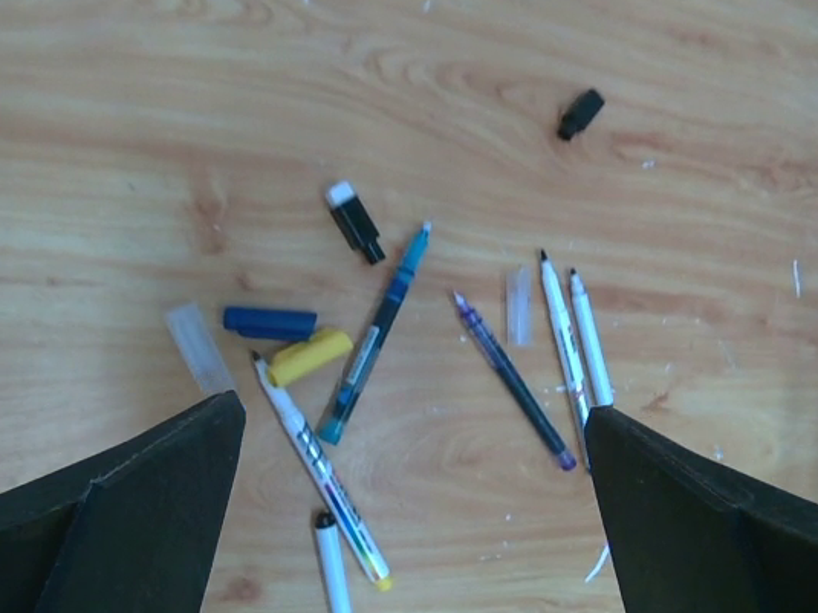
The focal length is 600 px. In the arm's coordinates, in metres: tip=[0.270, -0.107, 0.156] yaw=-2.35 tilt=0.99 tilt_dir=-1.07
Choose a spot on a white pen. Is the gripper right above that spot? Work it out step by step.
White pen: at (324, 523)
Spot straight below the gripper: (292, 390)
Error right in the picture ≈ 0.017 m
Error up in the picture ≈ -0.063 m
Picture right, in the arm's axes = (cos(yaw), sin(yaw)) = (cos(-2.35), sin(-2.35)) = (-0.703, -0.711)
Picture up, in the arm's axes = (-sin(yaw), cos(yaw)) = (0.711, -0.703)
Move = error right × picture right + error up × picture up = 0.017 × (-0.703, -0.711) + (-0.063) × (0.711, -0.703) = (-0.057, 0.032) m
Goal = tip + move = (0.270, -0.107) + (-0.057, 0.032) = (0.213, -0.075) m
Distance to move = √((-0.057)² + 0.032²) = 0.065 m
Lined up (within 0.02 m)? 0.065 ≥ 0.02, so no
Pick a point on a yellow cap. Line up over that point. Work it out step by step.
Yellow cap: at (301, 358)
Spot straight below the gripper: (292, 390)
Error right in the picture ≈ 0.002 m
Error up in the picture ≈ 0.014 m
Picture right, in the arm's axes = (cos(yaw), sin(yaw)) = (cos(-2.35), sin(-2.35)) = (-0.703, -0.711)
Picture up, in the arm's axes = (-sin(yaw), cos(yaw)) = (0.711, -0.703)
Move = error right × picture right + error up × picture up = 0.002 × (-0.703, -0.711) + 0.014 × (0.711, -0.703) = (0.009, -0.011) m
Goal = tip + move = (0.270, -0.107) + (0.009, -0.011) = (0.279, -0.118) m
Distance to move = √(0.009² + (-0.011)²) = 0.014 m
Already lined up (within 0.02 m)? 0.014 < 0.02, so yes
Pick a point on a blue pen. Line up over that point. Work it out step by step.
Blue pen: at (352, 384)
Spot straight below the gripper: (292, 390)
Error right in the picture ≈ 0.027 m
Error up in the picture ≈ 0.003 m
Picture right, in the arm's axes = (cos(yaw), sin(yaw)) = (cos(-2.35), sin(-2.35)) = (-0.703, -0.711)
Picture up, in the arm's axes = (-sin(yaw), cos(yaw)) = (0.711, -0.703)
Move = error right × picture right + error up × picture up = 0.027 × (-0.703, -0.711) + 0.003 × (0.711, -0.703) = (-0.017, -0.021) m
Goal = tip + move = (0.270, -0.107) + (-0.017, -0.021) = (0.253, -0.128) m
Distance to move = √((-0.017)² + (-0.021)²) = 0.027 m
Already lined up (within 0.02 m)? 0.027 ≥ 0.02, so no
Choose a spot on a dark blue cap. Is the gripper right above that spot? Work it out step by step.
Dark blue cap: at (280, 324)
Spot straight below the gripper: (292, 390)
Error right in the picture ≈ -0.008 m
Error up in the picture ≈ 0.030 m
Picture right, in the arm's axes = (cos(yaw), sin(yaw)) = (cos(-2.35), sin(-2.35)) = (-0.703, -0.711)
Picture up, in the arm's axes = (-sin(yaw), cos(yaw)) = (0.711, -0.703)
Move = error right × picture right + error up × picture up = -0.008 × (-0.703, -0.711) + 0.030 × (0.711, -0.703) = (0.027, -0.015) m
Goal = tip + move = (0.270, -0.107) + (0.027, -0.015) = (0.297, -0.122) m
Distance to move = √(0.027² + (-0.015)²) = 0.031 m
Lined up (within 0.02 m)? 0.031 ≥ 0.02, so no
